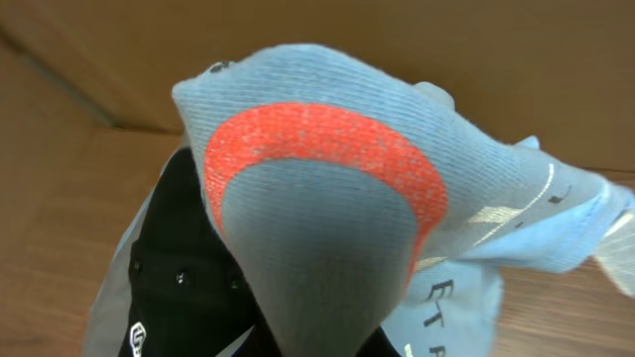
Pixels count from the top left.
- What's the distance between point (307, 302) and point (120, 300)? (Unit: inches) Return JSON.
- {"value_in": 10.0}
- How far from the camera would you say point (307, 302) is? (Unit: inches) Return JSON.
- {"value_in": 2.8}
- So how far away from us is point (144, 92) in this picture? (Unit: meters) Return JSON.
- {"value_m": 0.373}
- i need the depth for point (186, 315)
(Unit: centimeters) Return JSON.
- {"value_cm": 21.7}
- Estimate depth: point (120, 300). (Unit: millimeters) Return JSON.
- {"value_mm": 261}
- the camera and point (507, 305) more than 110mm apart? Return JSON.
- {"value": true}
